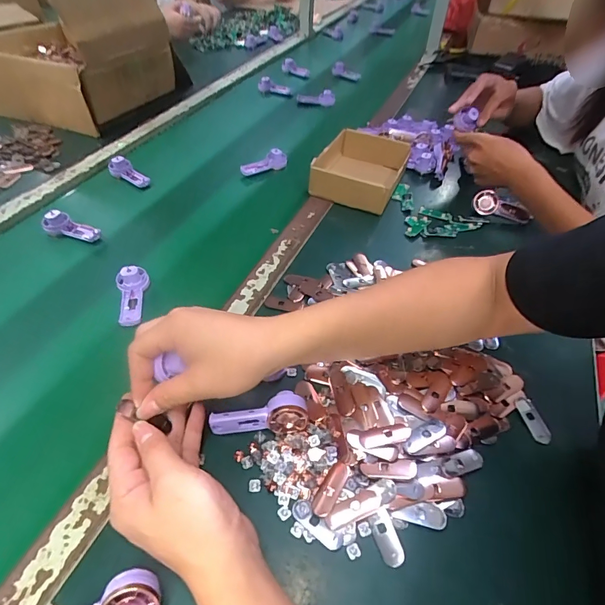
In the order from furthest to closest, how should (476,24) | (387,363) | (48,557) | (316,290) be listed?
(476,24) > (316,290) > (387,363) > (48,557)

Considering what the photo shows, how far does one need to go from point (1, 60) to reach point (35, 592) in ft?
2.818

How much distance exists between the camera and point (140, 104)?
859 millimetres

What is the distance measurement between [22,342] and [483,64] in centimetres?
139.7

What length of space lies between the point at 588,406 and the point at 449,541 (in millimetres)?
225

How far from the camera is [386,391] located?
16.50 inches

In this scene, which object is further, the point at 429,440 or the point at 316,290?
the point at 316,290

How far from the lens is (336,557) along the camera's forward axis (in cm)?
32.5

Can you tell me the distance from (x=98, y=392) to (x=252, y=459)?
195 millimetres

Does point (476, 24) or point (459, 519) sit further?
point (476, 24)

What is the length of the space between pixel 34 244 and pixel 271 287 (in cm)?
36.4

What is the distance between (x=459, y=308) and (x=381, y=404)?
125 millimetres

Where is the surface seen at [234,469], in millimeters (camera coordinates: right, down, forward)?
(-64, 156, 370)

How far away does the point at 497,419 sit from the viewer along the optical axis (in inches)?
16.41

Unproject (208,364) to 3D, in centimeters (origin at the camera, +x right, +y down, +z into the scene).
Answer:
(-7.5, 4.9, 31.7)

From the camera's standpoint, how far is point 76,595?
30.0cm

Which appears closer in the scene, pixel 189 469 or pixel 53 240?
pixel 189 469

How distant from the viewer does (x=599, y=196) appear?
2.122 ft

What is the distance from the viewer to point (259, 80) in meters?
0.918

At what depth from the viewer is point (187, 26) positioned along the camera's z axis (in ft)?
3.425

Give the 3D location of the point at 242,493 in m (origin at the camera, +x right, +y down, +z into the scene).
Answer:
(-0.054, 0.172, 0.358)

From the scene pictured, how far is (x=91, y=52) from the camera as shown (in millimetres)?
697

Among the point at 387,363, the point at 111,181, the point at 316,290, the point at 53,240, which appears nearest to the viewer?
the point at 387,363
